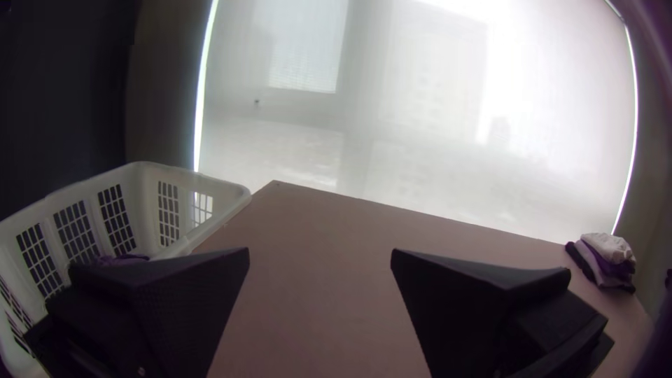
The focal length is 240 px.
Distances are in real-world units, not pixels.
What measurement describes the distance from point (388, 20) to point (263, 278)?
0.680 m

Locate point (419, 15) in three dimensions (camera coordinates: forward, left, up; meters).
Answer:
(0.494, -0.280, 0.496)

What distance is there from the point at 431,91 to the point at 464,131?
0.145 meters

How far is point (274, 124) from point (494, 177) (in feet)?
2.221

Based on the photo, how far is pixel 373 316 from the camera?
228 millimetres

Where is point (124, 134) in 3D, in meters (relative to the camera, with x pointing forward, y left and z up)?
(0.892, 0.978, 0.296)

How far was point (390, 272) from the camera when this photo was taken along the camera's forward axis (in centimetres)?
30.3

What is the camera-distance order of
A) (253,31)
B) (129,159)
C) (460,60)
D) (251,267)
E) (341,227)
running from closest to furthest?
(251,267) → (341,227) → (460,60) → (253,31) → (129,159)

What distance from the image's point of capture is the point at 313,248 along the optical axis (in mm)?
333

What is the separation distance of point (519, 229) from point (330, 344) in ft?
2.527

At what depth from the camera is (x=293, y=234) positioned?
36.1cm

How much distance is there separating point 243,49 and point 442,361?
819 mm

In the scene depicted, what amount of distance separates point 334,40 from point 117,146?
1.100m

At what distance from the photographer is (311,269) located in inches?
11.40

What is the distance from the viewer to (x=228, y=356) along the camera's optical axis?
15.8cm

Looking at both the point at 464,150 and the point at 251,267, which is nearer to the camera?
the point at 251,267

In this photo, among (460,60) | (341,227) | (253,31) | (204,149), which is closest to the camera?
(341,227)

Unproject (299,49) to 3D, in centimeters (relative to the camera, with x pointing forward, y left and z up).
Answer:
(59.9, 5.5, 41.1)

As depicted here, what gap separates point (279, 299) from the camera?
23.4 centimetres

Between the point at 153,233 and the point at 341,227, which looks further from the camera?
the point at 153,233

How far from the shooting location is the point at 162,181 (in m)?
0.528

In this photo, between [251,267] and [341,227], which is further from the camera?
[341,227]

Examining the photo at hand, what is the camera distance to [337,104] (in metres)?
0.628
